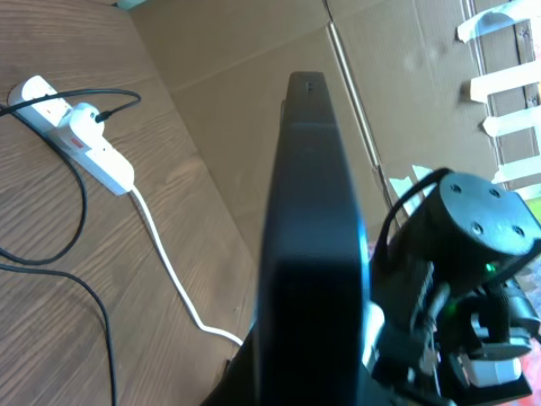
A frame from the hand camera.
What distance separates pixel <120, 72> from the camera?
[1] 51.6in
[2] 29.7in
2
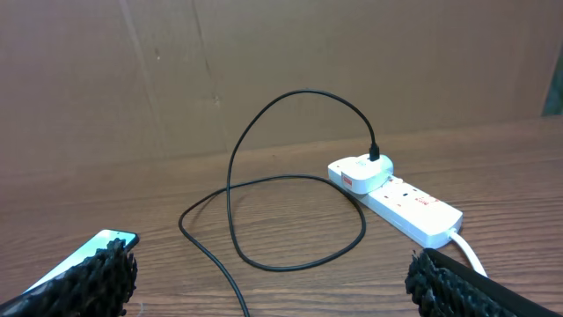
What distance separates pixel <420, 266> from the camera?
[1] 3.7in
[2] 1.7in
1
